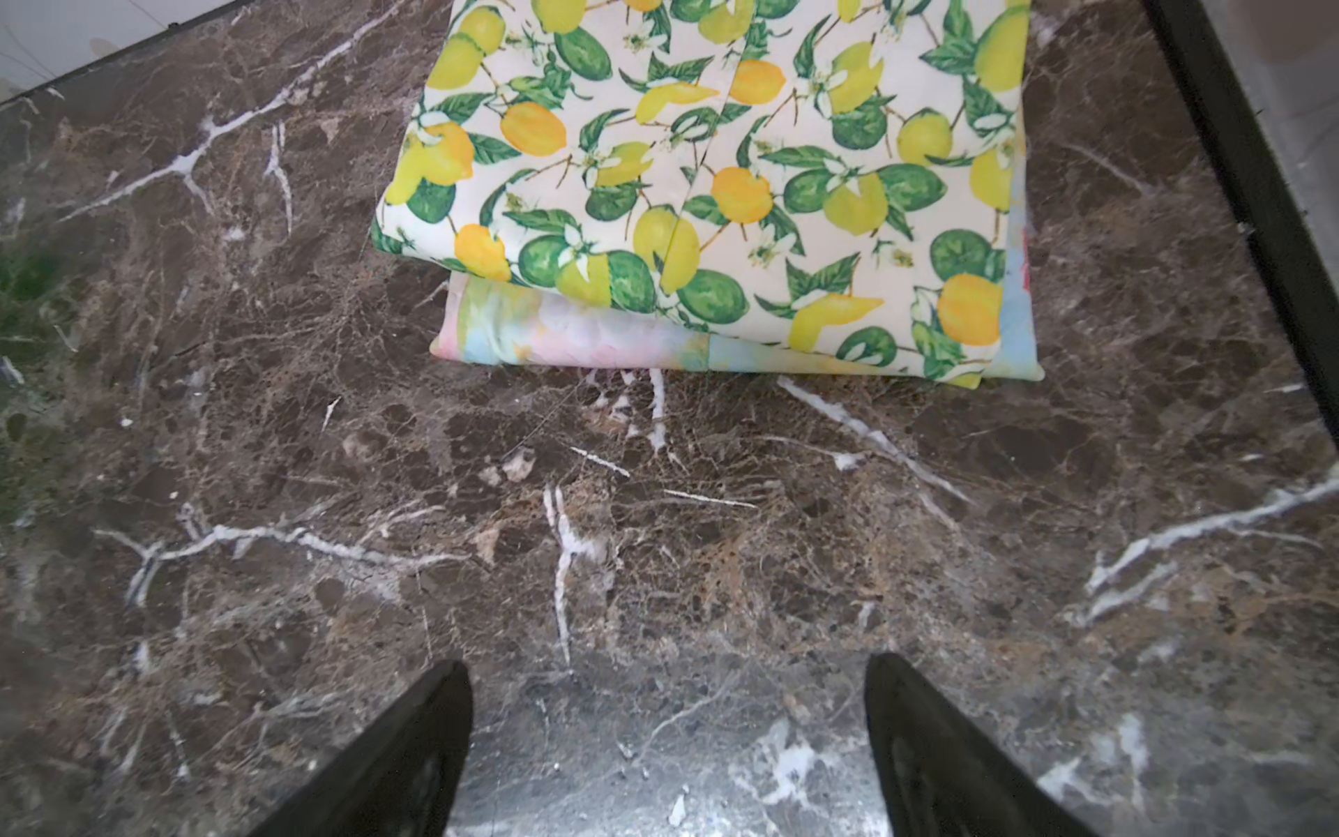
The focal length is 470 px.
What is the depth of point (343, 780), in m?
0.06
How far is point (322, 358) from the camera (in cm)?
24.8
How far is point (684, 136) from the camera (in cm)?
18.2
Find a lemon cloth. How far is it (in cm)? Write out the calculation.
Pixel: (741, 169)
Opposite edges: (404, 139), (1009, 193)
Apparent size = sqrt((1009 - 404)**2 + (193 - 139)**2) = 607 px
True size ~ 21.5 cm
Depth = focal length * true size / apparent size = 470 * 21.5 / 607 = 16.6 cm
